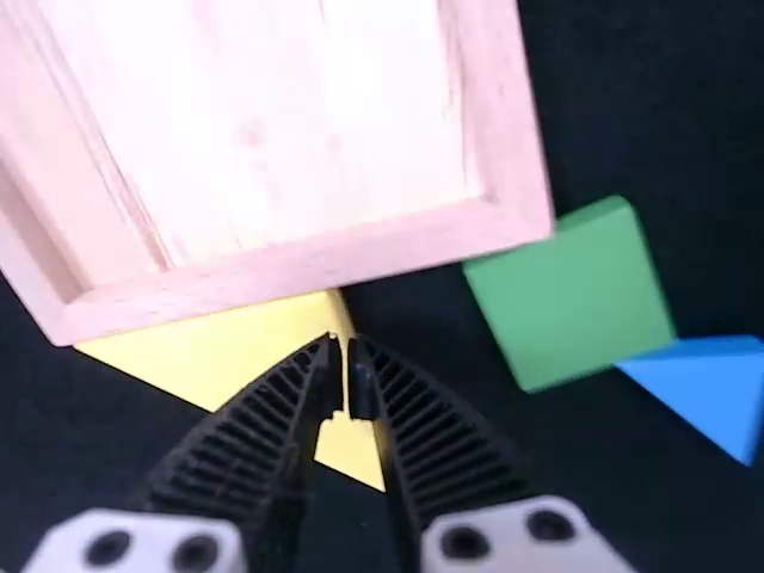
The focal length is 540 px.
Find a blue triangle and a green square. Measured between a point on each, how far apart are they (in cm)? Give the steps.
Blue triangle: at (704, 386), depth ≈ 13.9 cm
Green square: at (570, 294), depth ≈ 13.2 cm
Difference in the image plane ≈ 4.4 cm
Depth difference = 13.9 − 13.2 = 0.7 cm
Straight-line distance = √(difference in the image plane² + depth difference²) = √(4.4² + 0.7²) = 4.5 cm
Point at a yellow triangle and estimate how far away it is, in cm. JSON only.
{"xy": [197, 355], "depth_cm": 15.2}
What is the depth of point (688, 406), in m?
0.142
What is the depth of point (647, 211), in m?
0.128
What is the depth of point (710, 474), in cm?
16.9
